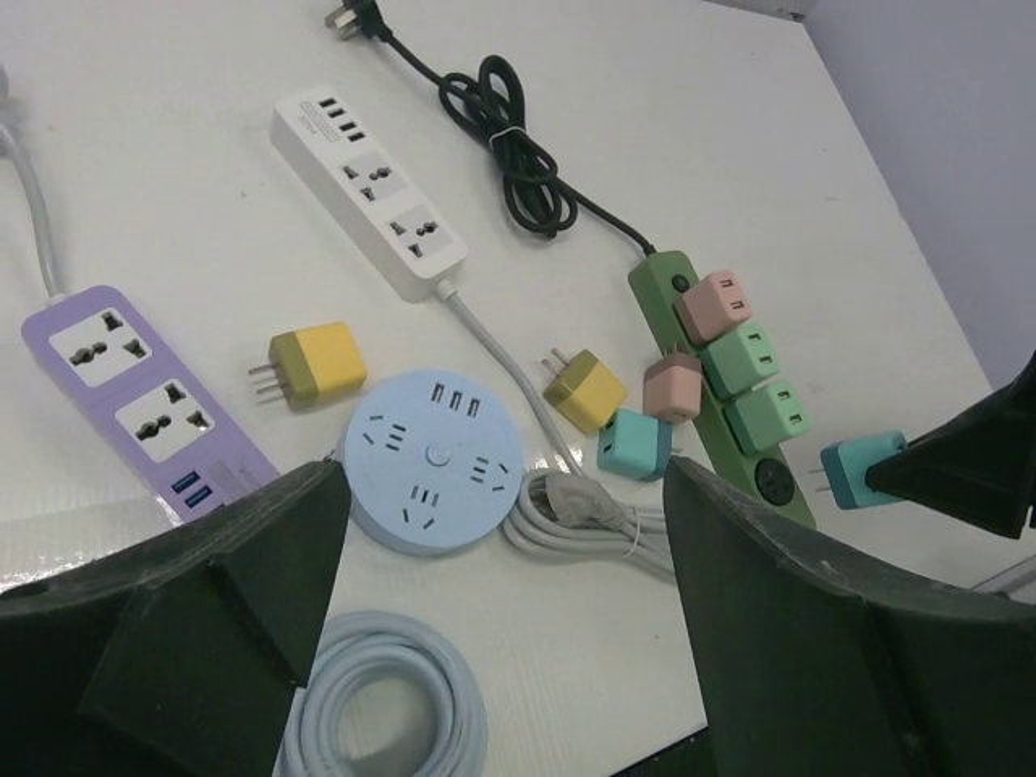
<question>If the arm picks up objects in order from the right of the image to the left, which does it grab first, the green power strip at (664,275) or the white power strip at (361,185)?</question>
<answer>the green power strip</answer>
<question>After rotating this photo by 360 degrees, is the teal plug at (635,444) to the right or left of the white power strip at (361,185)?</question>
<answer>right</answer>
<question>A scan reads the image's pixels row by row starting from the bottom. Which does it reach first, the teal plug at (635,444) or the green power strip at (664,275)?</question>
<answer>the teal plug</answer>
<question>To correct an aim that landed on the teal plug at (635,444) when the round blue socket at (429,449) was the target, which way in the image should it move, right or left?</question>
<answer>left</answer>
